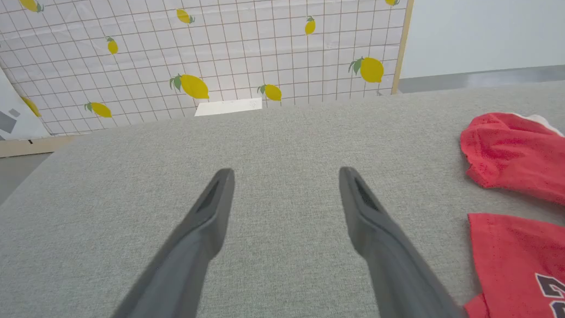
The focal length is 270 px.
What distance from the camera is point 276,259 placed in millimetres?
202

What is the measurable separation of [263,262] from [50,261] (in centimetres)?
18.7

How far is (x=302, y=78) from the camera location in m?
0.878

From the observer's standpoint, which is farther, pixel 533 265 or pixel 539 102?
pixel 539 102

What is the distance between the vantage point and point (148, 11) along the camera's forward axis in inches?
28.13

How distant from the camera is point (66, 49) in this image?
755 millimetres

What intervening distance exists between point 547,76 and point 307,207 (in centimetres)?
151.3

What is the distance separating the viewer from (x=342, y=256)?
0.199 meters

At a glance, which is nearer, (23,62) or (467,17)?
(23,62)

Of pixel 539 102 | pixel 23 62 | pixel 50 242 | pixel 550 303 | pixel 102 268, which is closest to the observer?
pixel 550 303

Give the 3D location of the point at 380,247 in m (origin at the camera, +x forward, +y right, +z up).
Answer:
(0.073, 0.027, -0.024)

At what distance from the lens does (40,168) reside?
359 mm

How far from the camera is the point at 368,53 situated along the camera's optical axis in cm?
84.2

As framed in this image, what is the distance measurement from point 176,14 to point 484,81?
122.7 centimetres

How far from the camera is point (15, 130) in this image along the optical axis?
90.7 centimetres

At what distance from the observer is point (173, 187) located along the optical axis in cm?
27.0

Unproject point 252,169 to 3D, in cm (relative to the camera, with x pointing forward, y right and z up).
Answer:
(28.3, -3.2, -1.1)

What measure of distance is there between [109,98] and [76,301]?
0.856m

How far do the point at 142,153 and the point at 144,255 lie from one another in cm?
15.9

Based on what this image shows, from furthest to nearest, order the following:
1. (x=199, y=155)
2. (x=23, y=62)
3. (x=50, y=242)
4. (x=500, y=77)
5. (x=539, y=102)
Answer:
1. (x=500, y=77)
2. (x=23, y=62)
3. (x=539, y=102)
4. (x=199, y=155)
5. (x=50, y=242)

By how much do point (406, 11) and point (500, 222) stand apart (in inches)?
30.55

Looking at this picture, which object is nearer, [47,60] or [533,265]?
[533,265]

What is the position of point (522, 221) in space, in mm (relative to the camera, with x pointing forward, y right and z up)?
(194, 177, -46)
